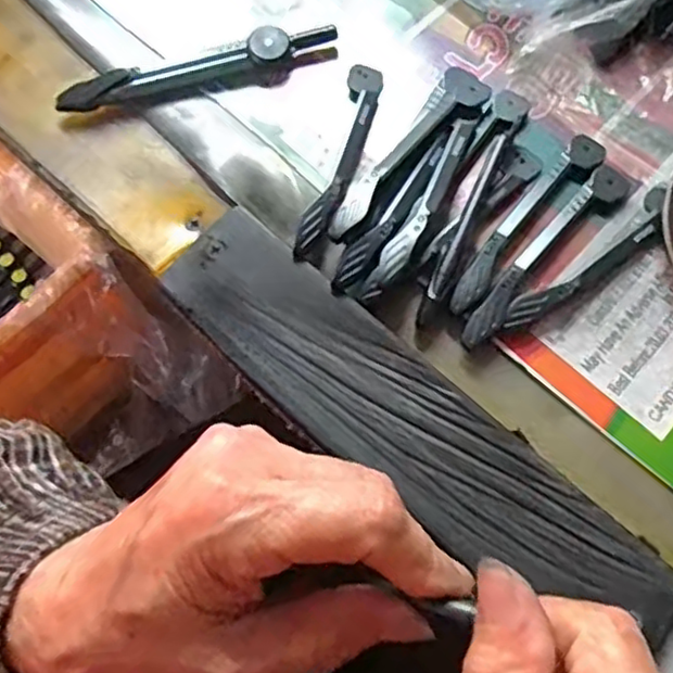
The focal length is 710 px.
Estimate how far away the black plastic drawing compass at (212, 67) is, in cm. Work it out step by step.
Edge pixels: (58, 111), (337, 31)
Physical span ~ 13.9 cm
Span in pixels = sqrt((337 - 58)**2 + (111 - 31)**2) = 290 px
Distance from the camera = focal length * physical span / span in pixels = 710 * 13.9 / 290 = 34.0 cm
